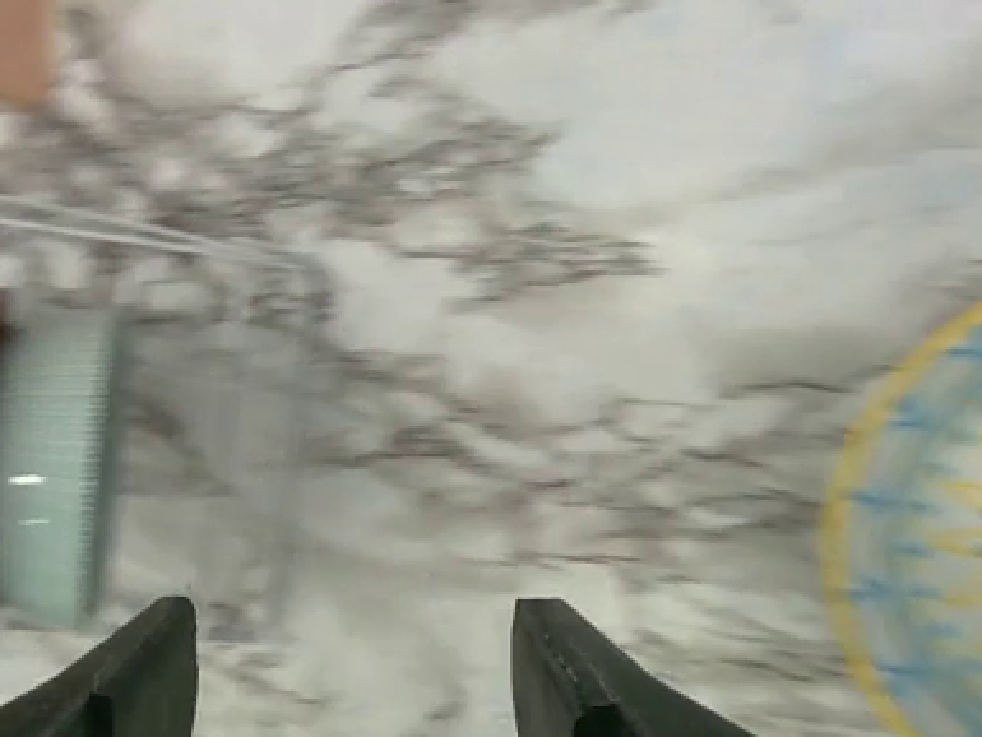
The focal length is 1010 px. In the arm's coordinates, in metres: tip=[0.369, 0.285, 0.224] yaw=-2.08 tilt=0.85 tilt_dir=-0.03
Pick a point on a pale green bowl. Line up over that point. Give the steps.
Pale green bowl: pixel (52, 404)
Where the gripper would land: (664, 462)
Offset right in the image ≈ -0.150 m
Offset up in the image ≈ 0.023 m
Image right, in the arm's axes = (cos(yaw), sin(yaw)) = (cos(-2.08), sin(-2.08)) = (-0.487, -0.873)
Image up, in the arm's axes = (-sin(yaw), cos(yaw)) = (0.873, -0.487)
Move = offset right · image right + offset up · image up = -0.150 · (-0.487, -0.873) + 0.023 · (0.873, -0.487) = (0.093, 0.120) m
Target = tip + move = (0.369, 0.285) + (0.093, 0.120) = (0.462, 0.405) m
Distance to move = √(0.093² + 0.120²) = 0.152 m
Lined up before the move (within 0.02 m)? 0.152 ≥ 0.02, so no
